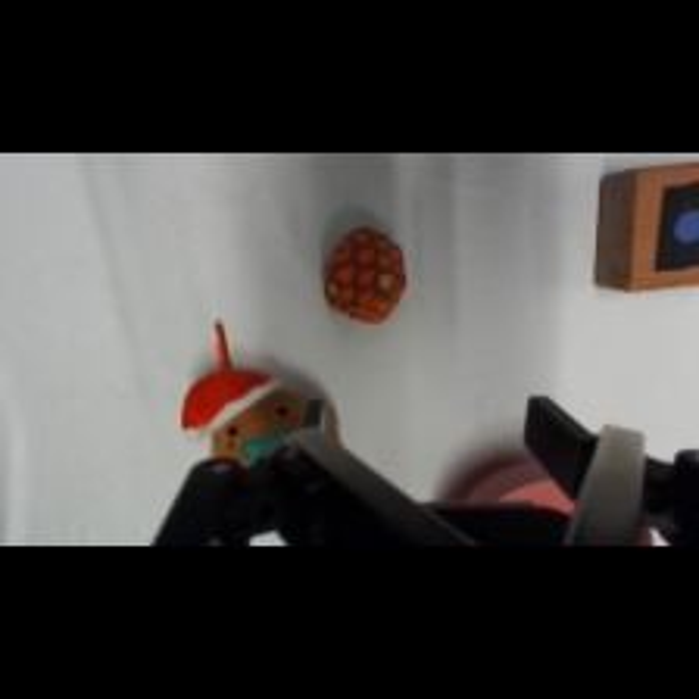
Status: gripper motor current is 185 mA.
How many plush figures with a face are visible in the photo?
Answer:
There is one plush figure with a face.
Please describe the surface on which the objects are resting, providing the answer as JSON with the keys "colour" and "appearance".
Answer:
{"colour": "white", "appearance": "smooth, cloth-like surface with faint creases"}
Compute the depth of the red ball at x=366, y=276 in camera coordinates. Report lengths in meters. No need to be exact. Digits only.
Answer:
0.26
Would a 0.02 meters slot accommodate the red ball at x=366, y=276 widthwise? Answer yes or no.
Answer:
No
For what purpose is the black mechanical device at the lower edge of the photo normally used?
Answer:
It is normally used for grasping and holding objects.
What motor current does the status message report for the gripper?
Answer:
The reported gripper motor current is 185 mA.
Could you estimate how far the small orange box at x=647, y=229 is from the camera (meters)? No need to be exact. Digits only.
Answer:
0.28
